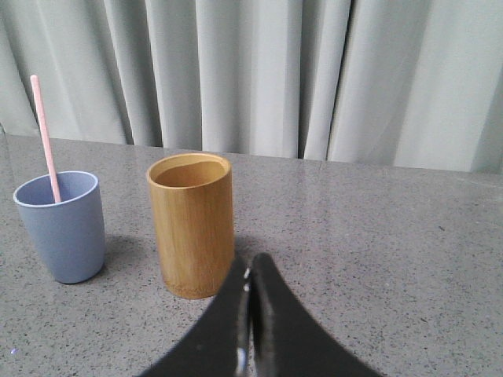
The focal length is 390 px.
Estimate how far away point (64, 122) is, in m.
0.811
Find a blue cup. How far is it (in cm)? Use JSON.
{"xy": [62, 226], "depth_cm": 37.2}
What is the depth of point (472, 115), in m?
0.618
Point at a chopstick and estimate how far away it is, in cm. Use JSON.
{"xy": [44, 139], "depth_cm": 41.5}
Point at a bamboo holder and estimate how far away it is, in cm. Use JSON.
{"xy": [192, 225], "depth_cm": 35.0}
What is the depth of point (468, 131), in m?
0.630
